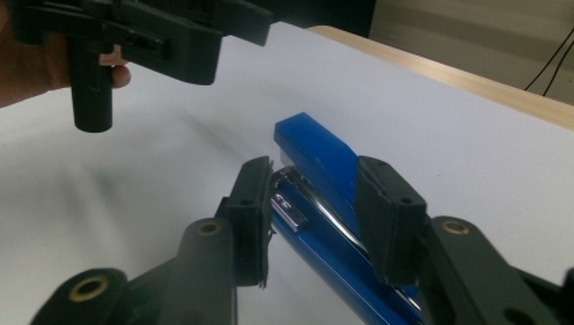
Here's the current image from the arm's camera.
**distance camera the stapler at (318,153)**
Seen from the camera, the stapler at (318,153) lies at a depth of 6.2 inches.

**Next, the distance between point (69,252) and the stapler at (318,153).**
distance from point (69,252) to the stapler at (318,153) is roughly 6.5 inches

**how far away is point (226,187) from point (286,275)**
Measured point to point, point (286,275) and point (226,187) are 3.3 inches apart.

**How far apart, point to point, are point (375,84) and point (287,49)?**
The distance separating point (375,84) and point (287,49) is roughly 6.1 inches.

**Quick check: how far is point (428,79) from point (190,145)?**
The segment joining point (428,79) and point (190,145) has a length of 10.8 inches.

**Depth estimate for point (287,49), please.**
The camera sees point (287,49) at a depth of 16.8 inches.

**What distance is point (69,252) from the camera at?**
Point (69,252) lies at roughly 7.1 inches from the camera.

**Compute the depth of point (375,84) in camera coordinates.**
Point (375,84) lies at roughly 13.2 inches from the camera.

